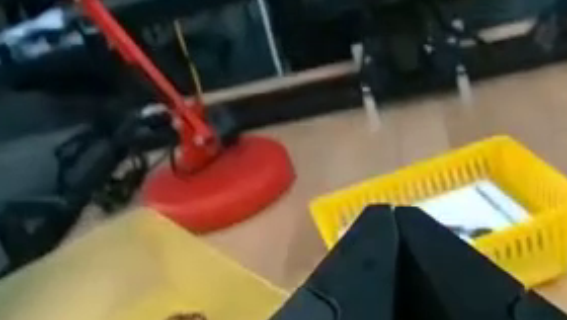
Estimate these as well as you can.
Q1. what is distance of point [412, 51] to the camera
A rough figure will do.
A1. It's roughly 0.73 metres from the lens.

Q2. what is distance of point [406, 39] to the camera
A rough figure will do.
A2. It's roughly 0.73 metres from the lens.

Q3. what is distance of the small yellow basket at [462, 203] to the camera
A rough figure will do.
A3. It's roughly 0.44 metres from the lens.

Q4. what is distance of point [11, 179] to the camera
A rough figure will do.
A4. It's roughly 3.46 metres from the lens.

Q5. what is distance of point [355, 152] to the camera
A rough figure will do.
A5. It's roughly 0.65 metres from the lens.

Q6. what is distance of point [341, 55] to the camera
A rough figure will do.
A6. It's roughly 1.08 metres from the lens.

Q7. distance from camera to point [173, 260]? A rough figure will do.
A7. 0.51 metres.

